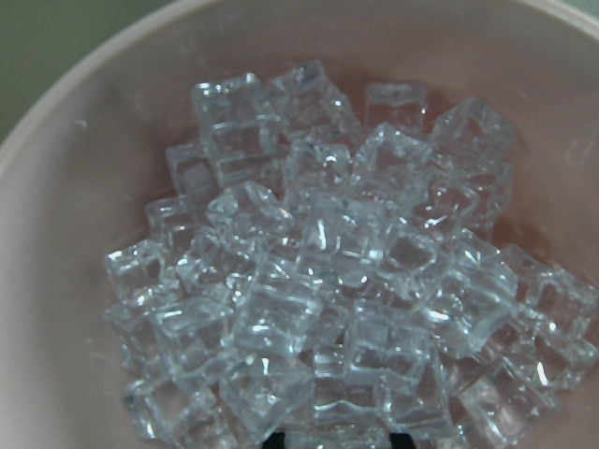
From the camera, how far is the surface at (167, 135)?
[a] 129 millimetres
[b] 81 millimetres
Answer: [a]
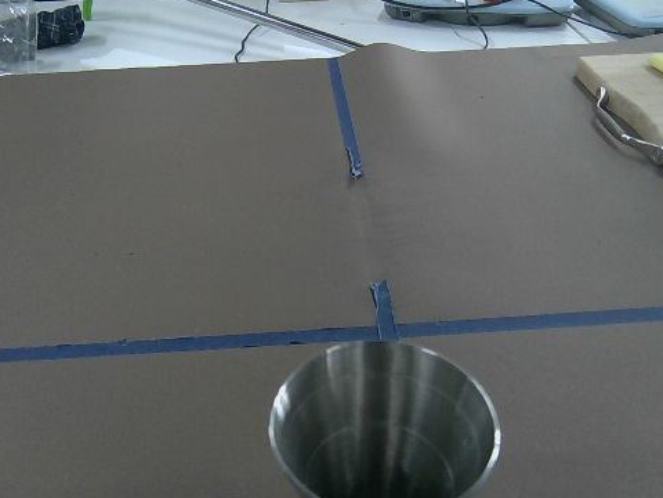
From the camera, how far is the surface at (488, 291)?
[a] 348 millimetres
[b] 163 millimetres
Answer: [a]
